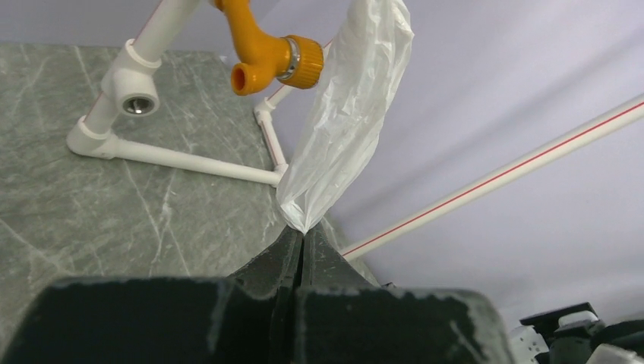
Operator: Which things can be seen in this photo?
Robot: There is a black gripper, a white plastic bag, an orange tap-like fitting, white pipes with joints, a grey marbled surface and a pale backdrop.
Operator: In the actual world, pixel <101, 162> is how far from the bag at <345, 114>?
Robot: 41 cm
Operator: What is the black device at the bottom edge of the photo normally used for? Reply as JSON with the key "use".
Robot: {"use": "gripping and holding objects"}
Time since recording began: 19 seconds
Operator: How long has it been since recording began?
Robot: It has been 19 seconds since recording began.
Operator: Estimate how far pixel <230, 206> lies from pixel <22, 223> in the physical scene.
Robot: 27 cm
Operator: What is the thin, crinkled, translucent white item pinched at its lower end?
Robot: A plastic bag
Operator: Pick the farther one: the bag at <345, 114> or pixel <22, 223>.
Robot: Pixel <22, 223>
